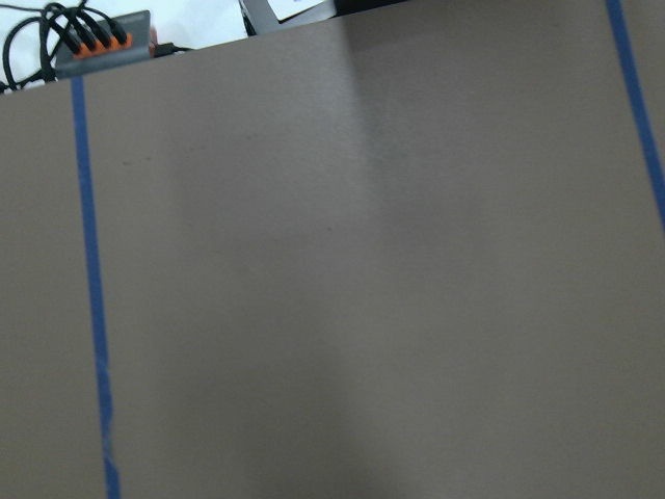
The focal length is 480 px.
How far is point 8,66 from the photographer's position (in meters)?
0.48

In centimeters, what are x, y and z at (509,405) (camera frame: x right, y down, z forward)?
(11.5, 10.3, 31.4)

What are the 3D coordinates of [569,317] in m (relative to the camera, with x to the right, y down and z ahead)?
(0.157, 0.046, 0.319)

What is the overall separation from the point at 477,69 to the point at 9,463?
1.431ft

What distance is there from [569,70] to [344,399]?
0.28 meters

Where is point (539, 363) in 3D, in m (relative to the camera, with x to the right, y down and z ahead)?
(0.136, 0.076, 0.317)

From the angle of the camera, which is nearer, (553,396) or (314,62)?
(553,396)

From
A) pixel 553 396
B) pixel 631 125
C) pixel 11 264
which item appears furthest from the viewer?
pixel 11 264

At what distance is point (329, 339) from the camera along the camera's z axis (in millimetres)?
330

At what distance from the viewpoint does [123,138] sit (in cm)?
36.5

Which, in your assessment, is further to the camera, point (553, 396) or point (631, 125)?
point (631, 125)

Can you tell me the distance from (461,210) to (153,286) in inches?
8.91

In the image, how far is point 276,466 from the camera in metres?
0.32

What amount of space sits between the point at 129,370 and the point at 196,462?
79mm

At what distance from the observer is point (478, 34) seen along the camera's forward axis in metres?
0.35

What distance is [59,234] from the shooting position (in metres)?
0.36

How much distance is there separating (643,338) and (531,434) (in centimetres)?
9.7

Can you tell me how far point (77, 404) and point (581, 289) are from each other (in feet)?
1.17

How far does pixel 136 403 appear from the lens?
335 millimetres

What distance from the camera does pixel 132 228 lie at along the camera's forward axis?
13.95 inches

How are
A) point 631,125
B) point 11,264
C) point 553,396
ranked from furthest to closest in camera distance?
point 11,264 → point 631,125 → point 553,396

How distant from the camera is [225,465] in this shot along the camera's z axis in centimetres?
32.4
